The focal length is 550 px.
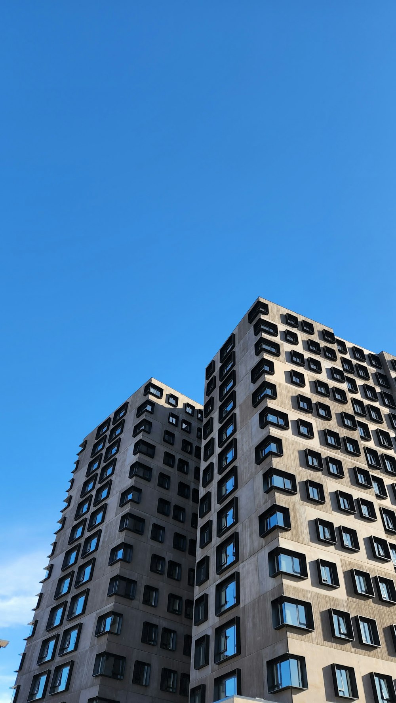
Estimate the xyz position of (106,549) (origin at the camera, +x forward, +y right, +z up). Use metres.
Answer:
(57.56, -9.63, -20.82)

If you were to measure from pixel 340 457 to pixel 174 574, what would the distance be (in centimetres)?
2245

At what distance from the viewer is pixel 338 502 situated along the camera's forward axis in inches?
1778

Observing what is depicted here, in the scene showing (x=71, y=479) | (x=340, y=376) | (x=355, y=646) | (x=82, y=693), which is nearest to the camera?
(x=355, y=646)

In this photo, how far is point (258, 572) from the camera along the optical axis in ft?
131

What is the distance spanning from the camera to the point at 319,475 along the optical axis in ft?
152

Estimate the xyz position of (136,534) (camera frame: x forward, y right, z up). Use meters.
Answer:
(56.81, -6.34, -18.99)

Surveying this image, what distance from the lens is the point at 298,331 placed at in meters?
59.2

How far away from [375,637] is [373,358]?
3446 cm

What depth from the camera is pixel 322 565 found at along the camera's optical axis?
131 ft

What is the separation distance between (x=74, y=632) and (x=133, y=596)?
7785 mm

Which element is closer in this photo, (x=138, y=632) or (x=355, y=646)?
(x=355, y=646)

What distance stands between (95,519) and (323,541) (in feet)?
104

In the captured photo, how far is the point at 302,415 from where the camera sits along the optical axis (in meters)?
50.2

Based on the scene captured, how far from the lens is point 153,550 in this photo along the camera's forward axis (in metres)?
57.4

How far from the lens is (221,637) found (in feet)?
137

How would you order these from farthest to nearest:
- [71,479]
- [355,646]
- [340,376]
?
[71,479], [340,376], [355,646]

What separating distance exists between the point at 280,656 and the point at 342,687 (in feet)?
15.2

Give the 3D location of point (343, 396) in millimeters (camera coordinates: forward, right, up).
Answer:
(55906, 14886, -4545)

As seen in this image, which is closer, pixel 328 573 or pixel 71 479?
pixel 328 573

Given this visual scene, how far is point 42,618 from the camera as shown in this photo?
62719 mm

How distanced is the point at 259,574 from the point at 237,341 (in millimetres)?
28211
